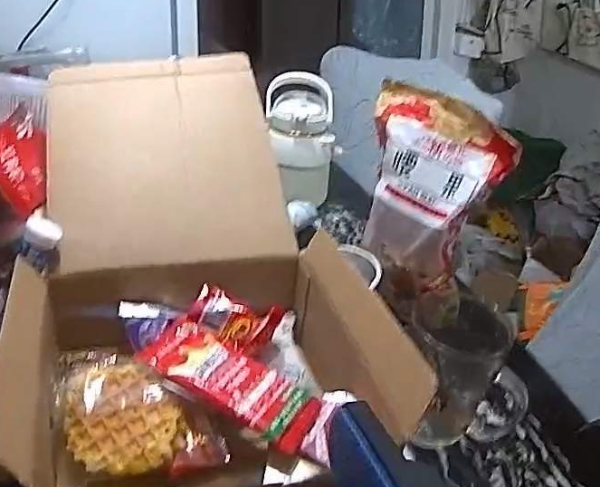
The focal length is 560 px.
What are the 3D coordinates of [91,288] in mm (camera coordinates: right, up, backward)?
(-184, -40, -468)

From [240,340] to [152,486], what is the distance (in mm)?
137

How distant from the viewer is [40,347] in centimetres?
37.5

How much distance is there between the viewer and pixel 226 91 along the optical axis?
1.938 feet

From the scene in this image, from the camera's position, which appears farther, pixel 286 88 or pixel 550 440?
pixel 286 88

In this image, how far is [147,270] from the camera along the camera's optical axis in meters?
0.482

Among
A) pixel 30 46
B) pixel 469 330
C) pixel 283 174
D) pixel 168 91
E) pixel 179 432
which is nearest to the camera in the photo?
pixel 179 432

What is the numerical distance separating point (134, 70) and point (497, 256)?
1561 mm

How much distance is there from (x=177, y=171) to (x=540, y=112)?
2.314m

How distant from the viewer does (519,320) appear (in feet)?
5.286

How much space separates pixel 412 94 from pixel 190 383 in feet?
1.228

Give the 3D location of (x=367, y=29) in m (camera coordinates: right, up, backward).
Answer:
(0.327, 0.901, -2.258)

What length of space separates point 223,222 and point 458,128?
10.05 inches

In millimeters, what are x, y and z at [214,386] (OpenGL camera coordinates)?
(-59, -101, -383)

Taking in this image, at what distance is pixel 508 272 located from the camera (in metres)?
1.778

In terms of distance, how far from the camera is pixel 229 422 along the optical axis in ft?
1.232

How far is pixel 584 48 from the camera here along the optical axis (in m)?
2.267

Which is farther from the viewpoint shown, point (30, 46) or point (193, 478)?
point (30, 46)

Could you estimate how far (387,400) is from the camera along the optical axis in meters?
0.371

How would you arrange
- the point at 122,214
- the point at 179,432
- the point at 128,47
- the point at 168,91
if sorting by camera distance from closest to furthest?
the point at 179,432
the point at 122,214
the point at 168,91
the point at 128,47

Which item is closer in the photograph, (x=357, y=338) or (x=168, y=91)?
(x=357, y=338)

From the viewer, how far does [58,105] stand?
53.1cm

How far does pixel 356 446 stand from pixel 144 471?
29.8 cm
